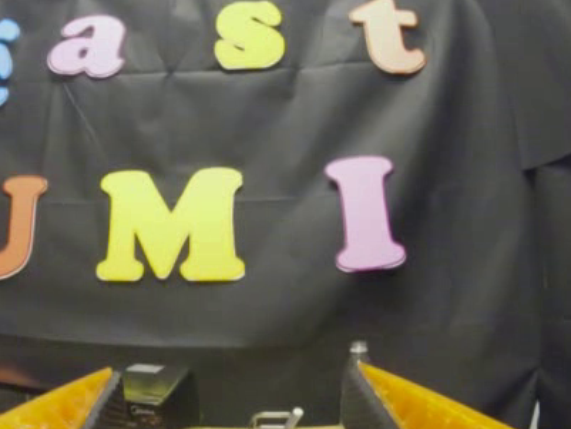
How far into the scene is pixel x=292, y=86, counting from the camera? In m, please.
1.21

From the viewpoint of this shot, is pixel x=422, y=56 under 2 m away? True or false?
True

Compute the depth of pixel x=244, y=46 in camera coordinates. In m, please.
1.23

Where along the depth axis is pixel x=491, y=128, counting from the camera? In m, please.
1.14

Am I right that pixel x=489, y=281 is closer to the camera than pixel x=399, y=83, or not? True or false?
True

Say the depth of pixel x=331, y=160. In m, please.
1.14

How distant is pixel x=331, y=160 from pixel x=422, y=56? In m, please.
0.48

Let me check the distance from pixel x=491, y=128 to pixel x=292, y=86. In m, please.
0.57

